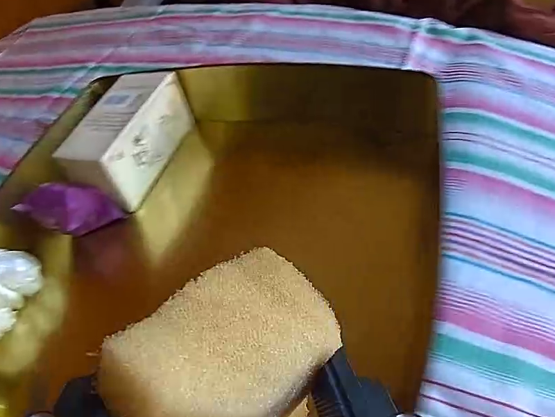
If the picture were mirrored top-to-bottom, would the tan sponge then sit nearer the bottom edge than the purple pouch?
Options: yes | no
no
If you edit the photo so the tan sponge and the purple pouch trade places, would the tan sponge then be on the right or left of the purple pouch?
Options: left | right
left
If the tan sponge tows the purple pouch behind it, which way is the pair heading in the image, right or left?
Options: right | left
right
